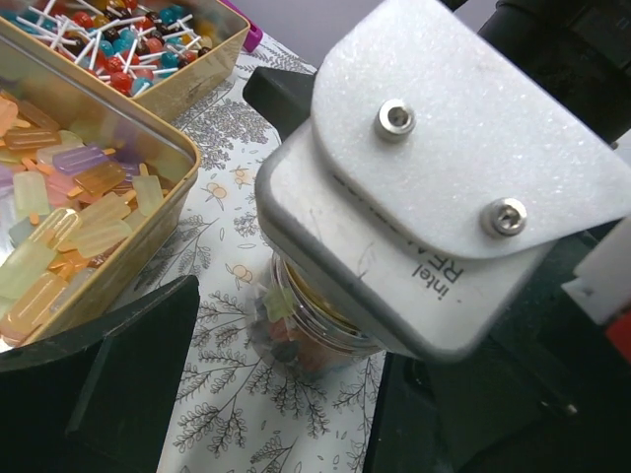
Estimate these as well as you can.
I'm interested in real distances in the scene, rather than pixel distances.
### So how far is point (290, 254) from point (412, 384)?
233 mm

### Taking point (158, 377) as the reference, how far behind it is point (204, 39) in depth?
251 mm

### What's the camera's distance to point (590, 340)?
48 mm

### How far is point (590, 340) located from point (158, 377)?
105 mm

